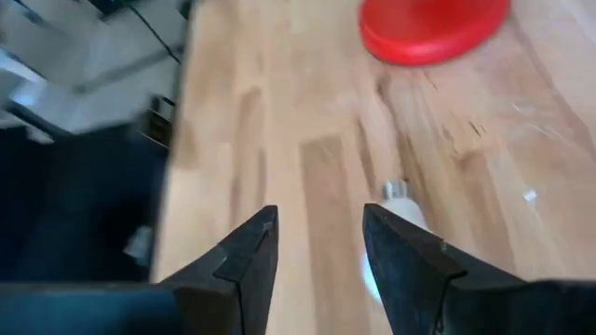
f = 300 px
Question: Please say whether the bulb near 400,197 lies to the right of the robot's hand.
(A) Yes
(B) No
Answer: A

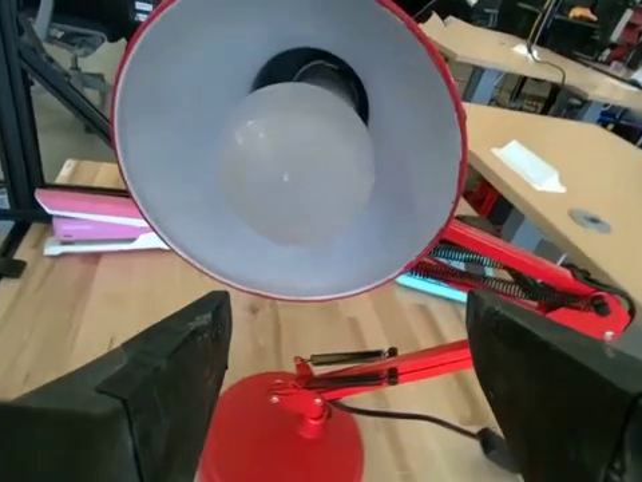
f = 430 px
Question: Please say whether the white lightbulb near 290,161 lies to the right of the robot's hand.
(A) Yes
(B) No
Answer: B

